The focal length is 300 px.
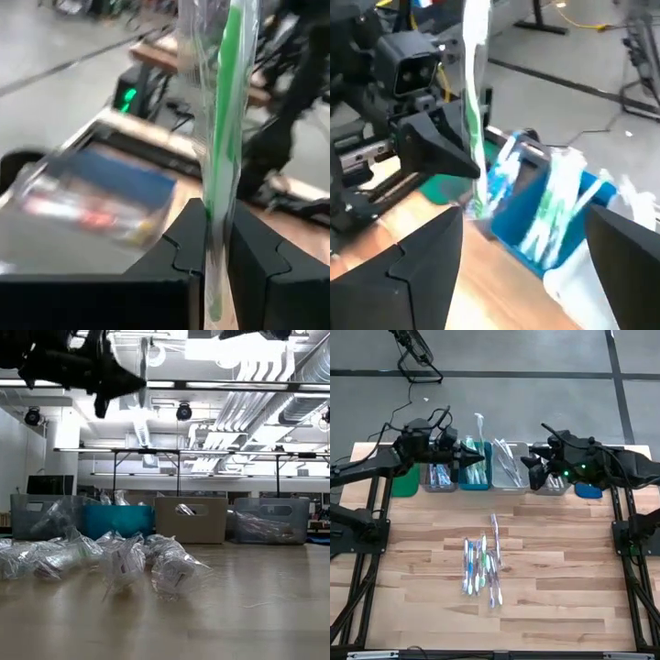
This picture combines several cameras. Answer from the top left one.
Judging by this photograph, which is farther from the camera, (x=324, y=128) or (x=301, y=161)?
(x=324, y=128)

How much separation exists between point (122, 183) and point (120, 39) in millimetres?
5349

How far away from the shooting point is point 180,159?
2.277 feet

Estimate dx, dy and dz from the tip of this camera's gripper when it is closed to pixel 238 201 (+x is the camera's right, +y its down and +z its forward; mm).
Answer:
(142, 58, 524)

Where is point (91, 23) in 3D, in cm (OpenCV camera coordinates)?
(-134.0, -262.5, 560.5)

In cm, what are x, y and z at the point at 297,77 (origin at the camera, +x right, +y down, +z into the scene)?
(25.0, -16.5, 54.3)

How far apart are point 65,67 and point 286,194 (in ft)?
11.15

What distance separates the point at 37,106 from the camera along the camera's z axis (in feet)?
8.37

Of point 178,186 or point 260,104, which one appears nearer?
point 178,186

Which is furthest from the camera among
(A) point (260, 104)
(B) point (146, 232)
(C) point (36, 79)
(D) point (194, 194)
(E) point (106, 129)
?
(C) point (36, 79)

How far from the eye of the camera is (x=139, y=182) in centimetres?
56.9

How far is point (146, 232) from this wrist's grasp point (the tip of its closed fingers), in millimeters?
353

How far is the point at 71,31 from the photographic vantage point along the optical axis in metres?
4.82

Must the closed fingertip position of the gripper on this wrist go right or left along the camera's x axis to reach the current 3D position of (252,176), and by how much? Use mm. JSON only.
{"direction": "right", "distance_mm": 174}

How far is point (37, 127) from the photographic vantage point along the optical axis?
7.527 feet

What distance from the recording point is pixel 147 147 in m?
0.69

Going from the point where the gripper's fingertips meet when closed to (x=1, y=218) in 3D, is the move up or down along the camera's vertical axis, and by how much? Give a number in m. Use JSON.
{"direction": "down", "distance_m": 0.040}

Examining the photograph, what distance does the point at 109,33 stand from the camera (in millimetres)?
5439

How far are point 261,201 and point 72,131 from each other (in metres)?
2.01

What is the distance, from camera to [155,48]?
1704 mm

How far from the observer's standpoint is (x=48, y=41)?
4.07 m

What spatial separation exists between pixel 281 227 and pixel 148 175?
297 millimetres

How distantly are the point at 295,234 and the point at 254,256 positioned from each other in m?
0.61

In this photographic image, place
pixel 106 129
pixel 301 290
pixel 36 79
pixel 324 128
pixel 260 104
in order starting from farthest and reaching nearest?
1. pixel 324 128
2. pixel 36 79
3. pixel 260 104
4. pixel 106 129
5. pixel 301 290

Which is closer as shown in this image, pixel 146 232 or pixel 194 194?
pixel 146 232

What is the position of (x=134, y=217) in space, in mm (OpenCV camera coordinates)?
(-47, 83, 471)

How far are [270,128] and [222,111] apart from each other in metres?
0.54
